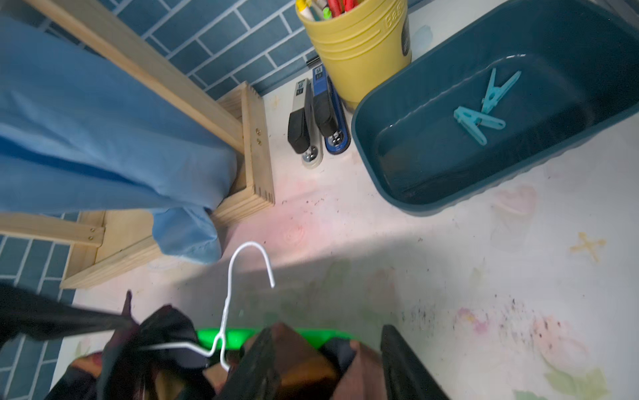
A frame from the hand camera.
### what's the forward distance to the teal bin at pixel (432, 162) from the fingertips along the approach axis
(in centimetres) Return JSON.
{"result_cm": 22.6}

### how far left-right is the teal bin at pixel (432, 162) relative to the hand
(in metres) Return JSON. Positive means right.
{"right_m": 0.141}

